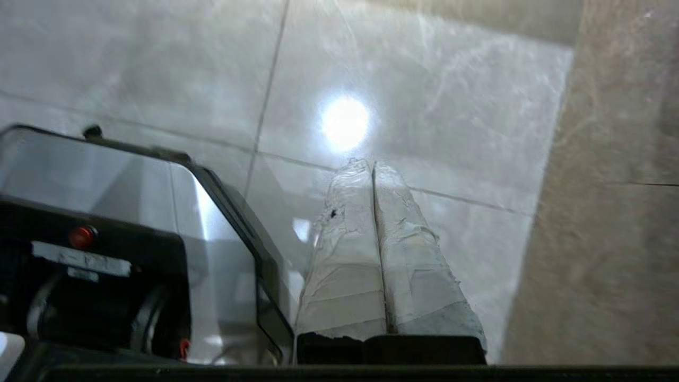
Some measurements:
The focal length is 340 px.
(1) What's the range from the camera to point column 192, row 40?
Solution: 598 millimeters
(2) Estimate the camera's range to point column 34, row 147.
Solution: 390 millimeters
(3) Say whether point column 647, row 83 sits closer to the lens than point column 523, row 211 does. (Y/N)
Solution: Y
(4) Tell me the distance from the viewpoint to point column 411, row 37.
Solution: 593 millimeters
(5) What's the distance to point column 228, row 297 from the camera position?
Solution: 438 millimeters
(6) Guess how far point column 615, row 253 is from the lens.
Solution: 438 millimeters
